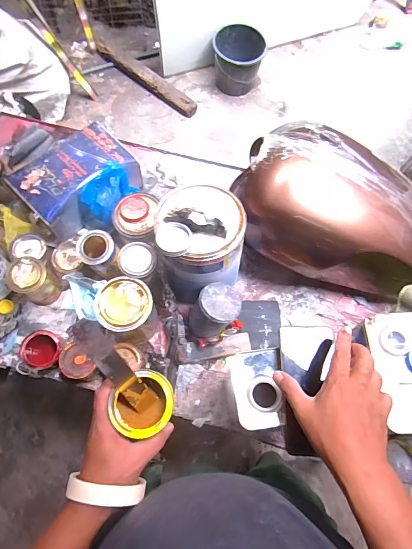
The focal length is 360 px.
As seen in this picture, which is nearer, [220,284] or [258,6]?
[220,284]

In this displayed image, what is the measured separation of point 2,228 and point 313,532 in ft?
2.602

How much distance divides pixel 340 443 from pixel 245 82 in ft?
6.306

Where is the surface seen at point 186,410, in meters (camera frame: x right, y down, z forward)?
(-0.040, 0.276, 0.723)

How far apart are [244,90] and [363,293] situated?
1.530 metres

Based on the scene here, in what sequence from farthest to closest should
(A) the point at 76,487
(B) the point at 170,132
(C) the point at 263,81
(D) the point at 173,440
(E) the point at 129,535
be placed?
(C) the point at 263,81, (B) the point at 170,132, (D) the point at 173,440, (A) the point at 76,487, (E) the point at 129,535

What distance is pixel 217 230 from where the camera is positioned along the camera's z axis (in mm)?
619

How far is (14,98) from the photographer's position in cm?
158.7

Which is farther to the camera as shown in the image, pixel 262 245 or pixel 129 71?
pixel 129 71

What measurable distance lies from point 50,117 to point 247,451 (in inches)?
72.39

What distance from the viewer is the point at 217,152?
1.803m

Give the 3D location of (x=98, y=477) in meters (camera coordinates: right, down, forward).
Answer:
(-0.115, 0.218, 0.383)

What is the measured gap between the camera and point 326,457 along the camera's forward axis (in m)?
0.381

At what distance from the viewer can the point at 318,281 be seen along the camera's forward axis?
0.818m

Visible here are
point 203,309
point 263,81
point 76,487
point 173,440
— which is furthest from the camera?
point 263,81

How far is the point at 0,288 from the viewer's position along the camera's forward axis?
2.442 feet

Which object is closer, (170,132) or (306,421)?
(306,421)

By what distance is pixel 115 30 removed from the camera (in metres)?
2.094

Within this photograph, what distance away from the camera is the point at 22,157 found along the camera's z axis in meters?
0.905

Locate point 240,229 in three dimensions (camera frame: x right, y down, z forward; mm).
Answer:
(61, -79, 623)

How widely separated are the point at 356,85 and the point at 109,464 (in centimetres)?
237.7

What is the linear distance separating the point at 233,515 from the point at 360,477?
13.7 cm

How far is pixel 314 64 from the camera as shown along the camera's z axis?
2159 mm
